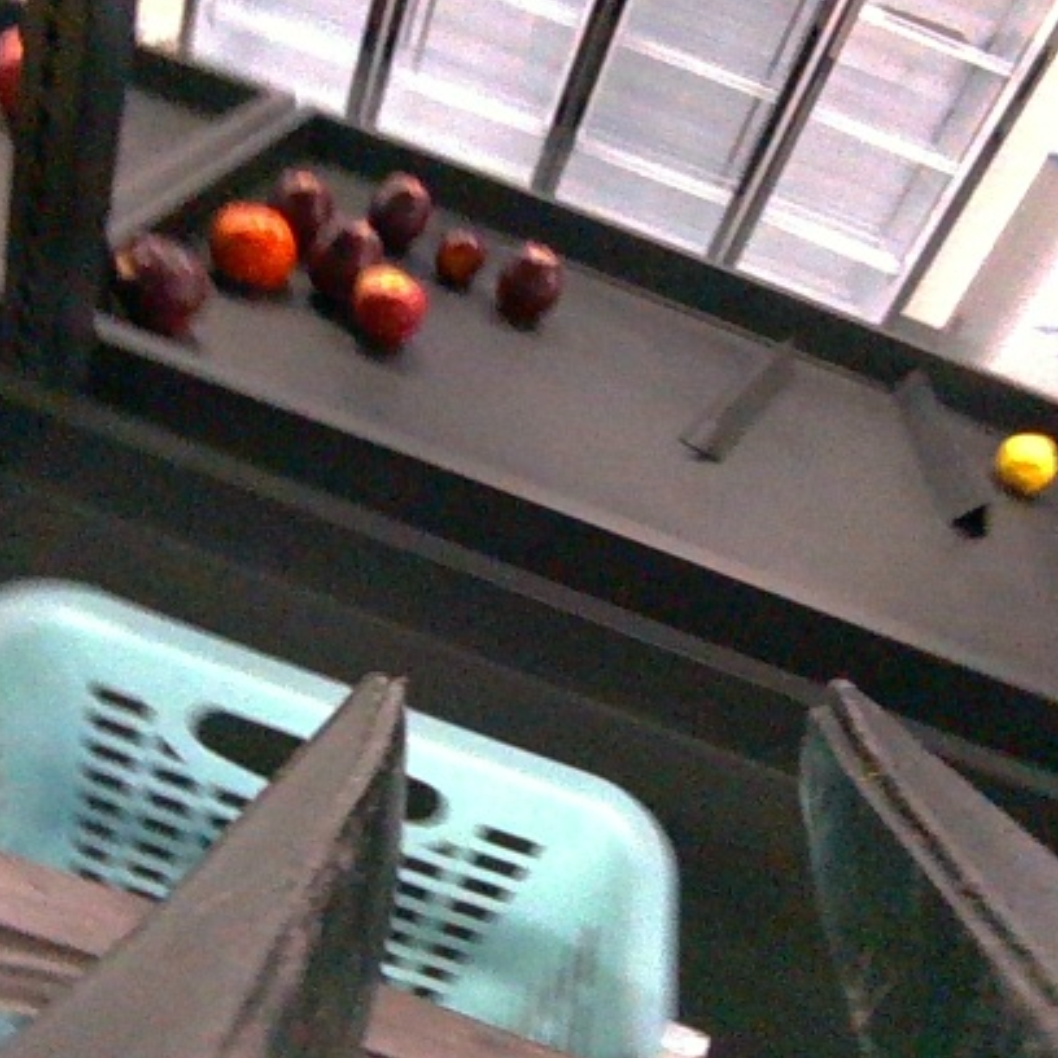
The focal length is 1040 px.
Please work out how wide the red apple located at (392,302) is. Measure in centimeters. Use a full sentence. A grasp on the red apple located at (392,302) requires a jaw opening of about 8.1 centimeters.
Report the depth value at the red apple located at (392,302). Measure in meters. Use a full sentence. The red apple located at (392,302) lies at roughly 1.067 meters from the camera.
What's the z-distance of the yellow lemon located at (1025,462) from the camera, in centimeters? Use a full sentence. The yellow lemon located at (1025,462) appears at a camera distance of 129.4 centimeters.
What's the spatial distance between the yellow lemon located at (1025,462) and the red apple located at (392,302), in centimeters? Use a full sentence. Measured point to point, the yellow lemon located at (1025,462) and the red apple located at (392,302) are 81.5 centimeters apart.
